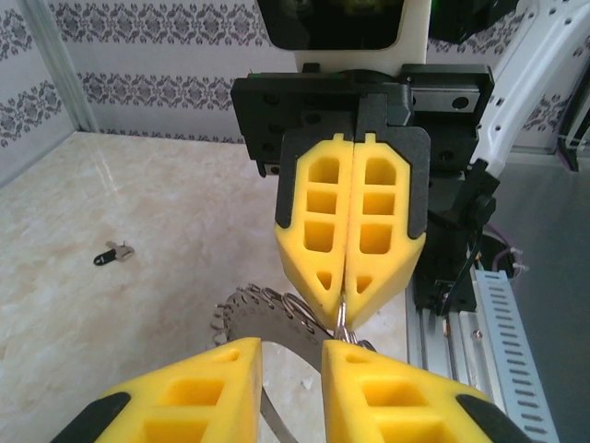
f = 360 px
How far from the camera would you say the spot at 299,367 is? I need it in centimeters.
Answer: That's 38 centimeters.
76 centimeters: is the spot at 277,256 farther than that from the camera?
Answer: nope
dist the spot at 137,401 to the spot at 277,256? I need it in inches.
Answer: Best guess: 17 inches.
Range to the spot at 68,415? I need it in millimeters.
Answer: Depth: 352 millimeters.
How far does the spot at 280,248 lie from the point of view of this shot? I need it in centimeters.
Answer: The spot at 280,248 sits about 13 centimeters away.
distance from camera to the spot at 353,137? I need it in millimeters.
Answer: The spot at 353,137 sits about 132 millimeters away.
